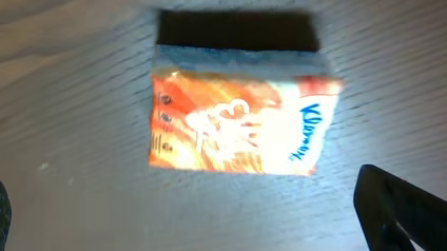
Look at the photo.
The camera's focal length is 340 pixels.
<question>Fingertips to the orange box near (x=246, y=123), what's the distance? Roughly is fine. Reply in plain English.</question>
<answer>The gap from the gripper tips to the orange box near (x=246, y=123) is around 6 centimeters.</answer>
